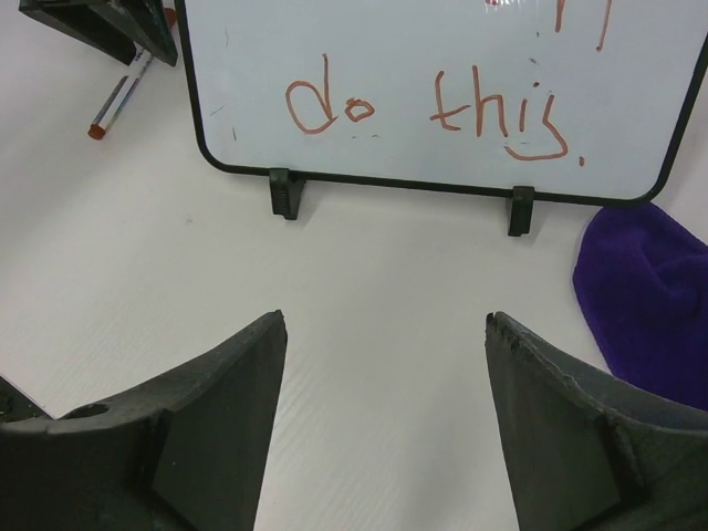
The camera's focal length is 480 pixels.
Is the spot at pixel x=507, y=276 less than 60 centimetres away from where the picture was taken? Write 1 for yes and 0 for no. 1
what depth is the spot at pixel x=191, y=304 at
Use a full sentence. The z-distance from the camera to the spot at pixel x=191, y=304 is 31.4 centimetres.
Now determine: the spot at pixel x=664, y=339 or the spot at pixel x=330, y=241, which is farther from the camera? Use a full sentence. Between the spot at pixel x=330, y=241 and the spot at pixel x=664, y=339, the one that lies farther from the camera is the spot at pixel x=330, y=241.
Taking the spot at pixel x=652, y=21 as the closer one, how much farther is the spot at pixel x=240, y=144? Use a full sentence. With the spot at pixel x=652, y=21 set to zero depth, the spot at pixel x=240, y=144 sits at 8.3 centimetres.
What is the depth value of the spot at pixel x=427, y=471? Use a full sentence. The range from the camera to the spot at pixel x=427, y=471 is 26.0 centimetres.
